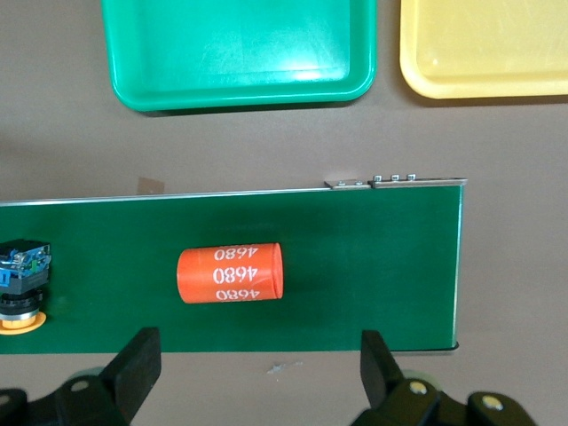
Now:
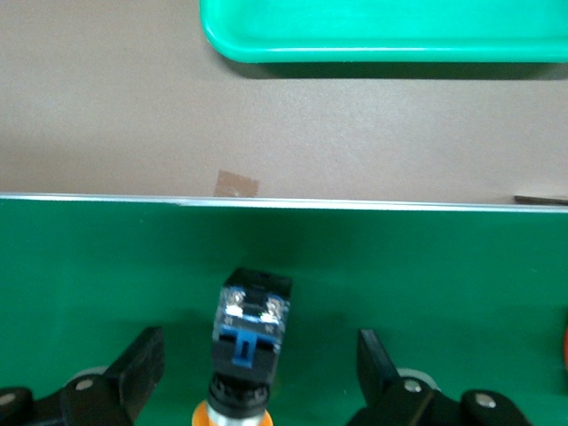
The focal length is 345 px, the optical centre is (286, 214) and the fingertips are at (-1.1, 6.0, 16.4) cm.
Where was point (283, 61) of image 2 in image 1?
[167, 109]
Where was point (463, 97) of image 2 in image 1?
[287, 121]
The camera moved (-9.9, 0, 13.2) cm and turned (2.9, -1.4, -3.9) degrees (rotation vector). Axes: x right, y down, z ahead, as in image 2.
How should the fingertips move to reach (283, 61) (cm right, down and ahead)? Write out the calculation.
In image 1: (167, 109)
Lens distortion: small
With the camera's turn undone = (167, 109) rotated by (-2.9, 1.4, 3.9) degrees = (185, 121)
Parallax in x = 185 − 283 = -98 px
Pixels from centre = 185 − 286 = -101 px
Depth = (focal length × move right − pixels from centre × move ahead) ÷ parallax = (345 × (-9.9) − (-101) × 13.2) ÷ (-98) = (-3415.5 − (-1333.2)) ÷ (-98) = -2082.3 ÷ (-98) = 21.2 cm
Right of the camera = (x − centre x) × depth ÷ focal length = (283 − 286) × 21.2 ÷ 345 = -0.2 cm
Down from the camera = (y − centre y) × depth ÷ focal length = (61 − 214) × 21.2 ÷ 345 = -9.4 cm
From the fingertips = (right, down, depth) − fingertips = (-0.2, -9.4, 21.2) − (-1.1, 6.0, 16.4) = (0.9, -15.4, 4.8) cm
Is that point where the fingertips would close? no
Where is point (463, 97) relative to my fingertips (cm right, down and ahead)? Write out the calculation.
In image 1: (287, 121)
Lens distortion: small
With the camera's turn undone = (287, 121) rotated by (-2.9, 1.4, 3.9) degrees = (301, 140)
Parallax in x = 301 − 463 = -162 px
Pixels from centre = 301 − 286 = 15 px
Depth = (focal length × move right − pixels from centre × move ahead) ÷ parallax = (345 × (-9.9) − 15 × 13.2) ÷ (-162) = (-3415.5 − 198) ÷ (-162) = -3613.5 ÷ (-162) = 22.3 cm
Right of the camera ≈ 11.6 cm
Down from the camera ≈ -7.7 cm
From the fingertips = (right, down, depth) − fingertips = (11.6, -7.7, 22.3) − (-1.1, 6.0, 16.4) = (12.7, -13.7, 5.9) cm
Is that point where the fingertips would close? no
